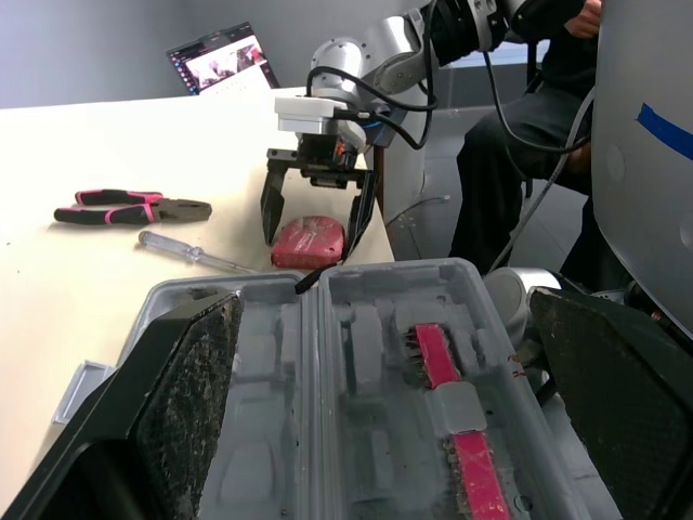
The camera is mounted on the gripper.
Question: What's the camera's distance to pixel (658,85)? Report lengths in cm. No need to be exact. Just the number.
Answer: 18

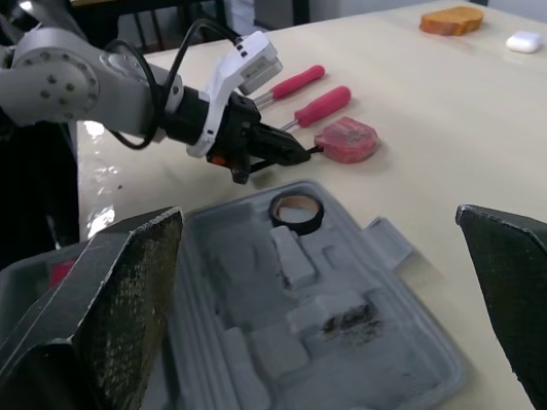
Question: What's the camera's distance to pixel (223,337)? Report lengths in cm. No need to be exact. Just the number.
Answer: 24

